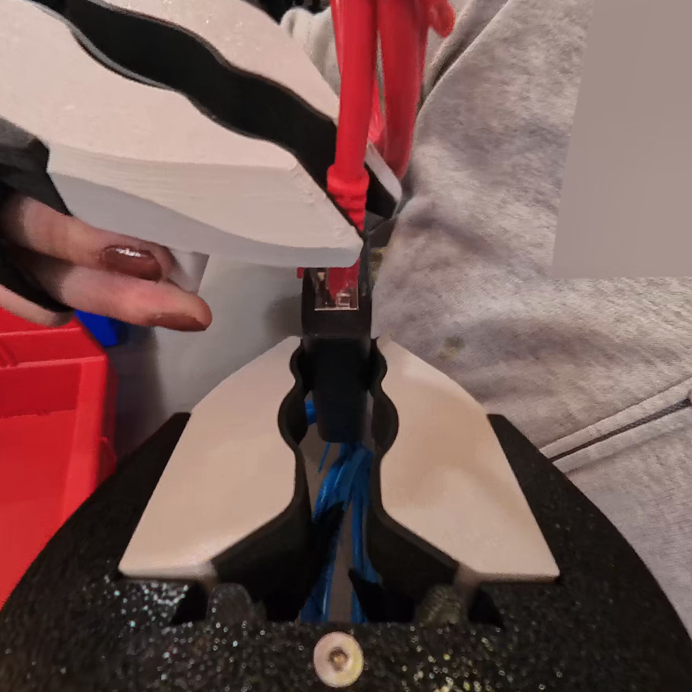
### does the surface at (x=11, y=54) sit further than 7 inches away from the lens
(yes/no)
no

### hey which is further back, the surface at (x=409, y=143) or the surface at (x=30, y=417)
the surface at (x=30, y=417)

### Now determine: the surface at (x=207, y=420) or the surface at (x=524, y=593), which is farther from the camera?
the surface at (x=207, y=420)

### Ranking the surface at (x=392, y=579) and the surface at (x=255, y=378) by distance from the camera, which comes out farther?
the surface at (x=255, y=378)

